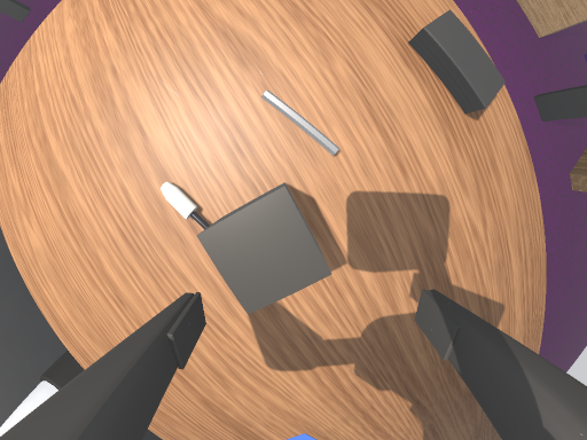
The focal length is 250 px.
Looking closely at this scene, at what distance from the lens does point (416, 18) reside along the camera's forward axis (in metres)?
0.119

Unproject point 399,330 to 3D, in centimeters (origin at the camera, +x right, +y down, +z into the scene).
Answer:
(8.0, 8.4, 16.1)

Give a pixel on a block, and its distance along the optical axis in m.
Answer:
[265, 250], 0.101 m

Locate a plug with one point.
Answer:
[182, 203]

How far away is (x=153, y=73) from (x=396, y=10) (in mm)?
171

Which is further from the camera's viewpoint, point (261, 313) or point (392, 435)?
point (392, 435)

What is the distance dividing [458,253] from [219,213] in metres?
0.168

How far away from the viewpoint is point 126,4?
0.347ft

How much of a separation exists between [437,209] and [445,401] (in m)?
0.233

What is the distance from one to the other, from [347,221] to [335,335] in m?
0.082

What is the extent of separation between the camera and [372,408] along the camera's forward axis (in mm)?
180

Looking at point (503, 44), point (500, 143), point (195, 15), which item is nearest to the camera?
point (195, 15)

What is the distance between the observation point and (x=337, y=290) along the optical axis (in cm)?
15.2

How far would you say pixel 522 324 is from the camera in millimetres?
175

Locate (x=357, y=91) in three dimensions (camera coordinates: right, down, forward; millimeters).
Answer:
(38, -77, 129)

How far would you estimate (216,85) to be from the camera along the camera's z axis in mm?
126

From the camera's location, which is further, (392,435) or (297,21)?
(392,435)

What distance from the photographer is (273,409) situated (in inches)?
6.86

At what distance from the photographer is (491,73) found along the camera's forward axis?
10.5cm
